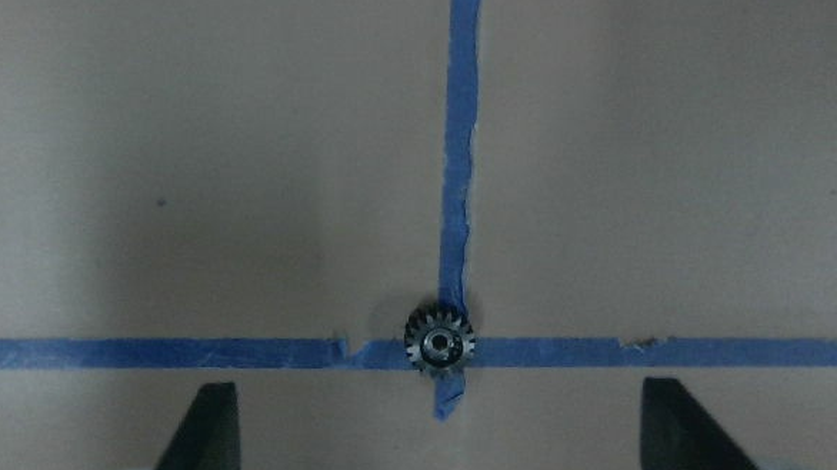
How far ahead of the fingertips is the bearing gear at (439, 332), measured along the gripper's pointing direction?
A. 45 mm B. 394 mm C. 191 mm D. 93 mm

A.

